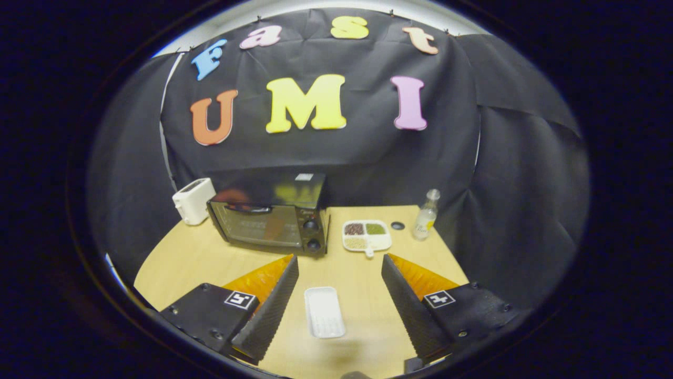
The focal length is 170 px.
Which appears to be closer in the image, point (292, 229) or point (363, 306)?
point (363, 306)

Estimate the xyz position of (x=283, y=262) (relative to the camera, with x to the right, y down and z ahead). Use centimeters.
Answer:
(-5.0, 6.9, 12.7)

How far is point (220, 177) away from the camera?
2.354 ft

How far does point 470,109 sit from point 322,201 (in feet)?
3.101

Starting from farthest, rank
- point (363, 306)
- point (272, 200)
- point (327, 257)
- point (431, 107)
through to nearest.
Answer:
point (431, 107)
point (327, 257)
point (272, 200)
point (363, 306)

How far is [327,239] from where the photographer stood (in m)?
0.565

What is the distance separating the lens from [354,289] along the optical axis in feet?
1.191

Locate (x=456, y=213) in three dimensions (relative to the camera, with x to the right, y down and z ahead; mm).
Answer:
(708, 154, 856)

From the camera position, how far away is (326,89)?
615 mm

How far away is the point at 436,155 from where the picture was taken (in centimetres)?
73.4

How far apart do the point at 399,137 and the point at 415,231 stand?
478 mm

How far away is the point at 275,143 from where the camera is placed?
699 mm

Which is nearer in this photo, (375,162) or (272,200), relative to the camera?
(272,200)

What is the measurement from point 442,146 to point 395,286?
2.760ft

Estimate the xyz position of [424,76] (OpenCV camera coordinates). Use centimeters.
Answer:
(40.0, -64.3, 54.5)

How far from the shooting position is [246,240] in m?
0.465

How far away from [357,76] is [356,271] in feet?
2.859

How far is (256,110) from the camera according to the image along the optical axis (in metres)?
0.626

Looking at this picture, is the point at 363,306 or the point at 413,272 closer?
the point at 413,272

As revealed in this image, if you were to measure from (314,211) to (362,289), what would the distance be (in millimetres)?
260

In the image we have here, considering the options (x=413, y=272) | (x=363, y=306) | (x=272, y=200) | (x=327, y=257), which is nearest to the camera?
(x=413, y=272)

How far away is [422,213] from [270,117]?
770 millimetres

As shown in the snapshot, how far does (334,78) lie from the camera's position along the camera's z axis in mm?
592
